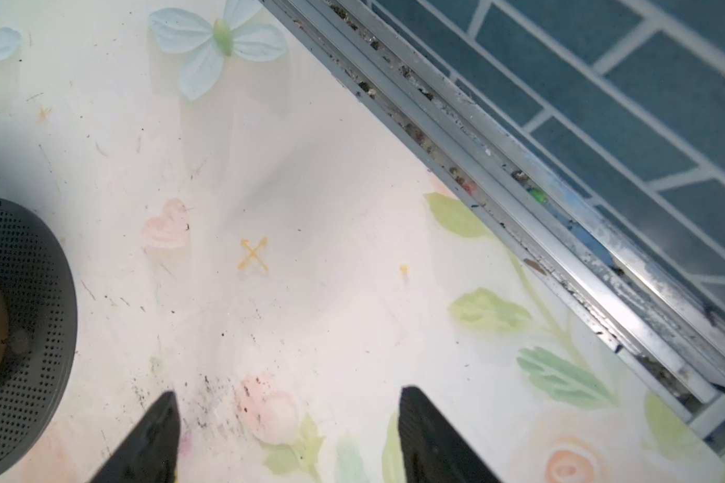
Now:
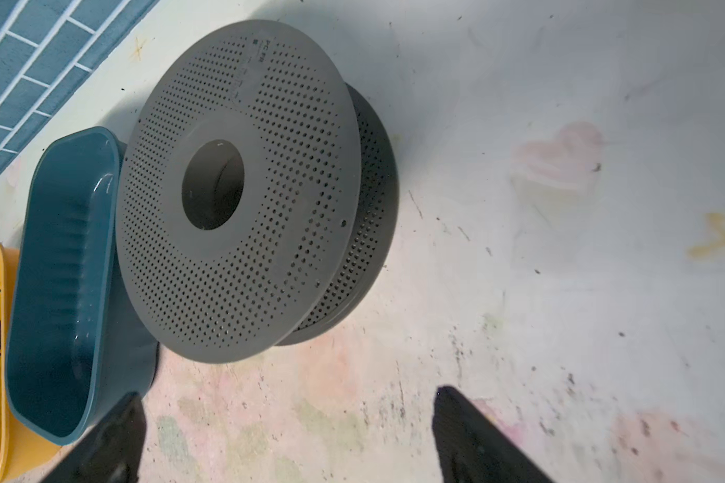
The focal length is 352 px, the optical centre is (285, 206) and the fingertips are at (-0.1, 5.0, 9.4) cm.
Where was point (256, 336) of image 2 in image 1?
out of view
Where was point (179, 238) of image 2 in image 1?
out of view
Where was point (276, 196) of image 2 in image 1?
out of view
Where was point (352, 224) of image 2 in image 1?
out of view
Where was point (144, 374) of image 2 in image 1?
out of view
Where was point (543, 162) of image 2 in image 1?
[159, 232]
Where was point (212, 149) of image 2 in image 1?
out of view
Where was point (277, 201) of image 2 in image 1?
out of view
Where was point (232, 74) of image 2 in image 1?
out of view
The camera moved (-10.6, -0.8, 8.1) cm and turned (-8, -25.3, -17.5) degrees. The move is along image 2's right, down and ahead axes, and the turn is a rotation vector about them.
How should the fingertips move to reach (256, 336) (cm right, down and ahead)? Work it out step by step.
In image 1: out of view, so can't triangulate
Estimated depth ~ 18.7 cm
Right of the camera ~ -1.5 cm
Down from the camera ~ 6.5 cm
From the fingertips = (right, down, depth) - fingertips = (-1.5, 6.5, 18.7) - (-0.1, 5.0, 9.4) = (-1.4, 1.5, 9.3) cm
Is that point where the fingertips would close? no
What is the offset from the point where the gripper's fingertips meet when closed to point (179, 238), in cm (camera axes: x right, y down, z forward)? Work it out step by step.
In image 1: out of view, so can't triangulate
Estimated depth ~ 23.2 cm
Right of the camera = (x - centre x) * depth / focal length = (179 - 285) * 23.2 / 352 = -7.0 cm
Down from the camera = (y - centre y) * depth / focal length = (238 - 206) * 23.2 / 352 = 2.1 cm
From the fingertips = (right, down, depth) - fingertips = (-7.0, 2.1, 23.2) - (-0.1, 5.0, 9.4) = (-6.9, -2.9, 13.8) cm
Is that point where the fingertips would close? no
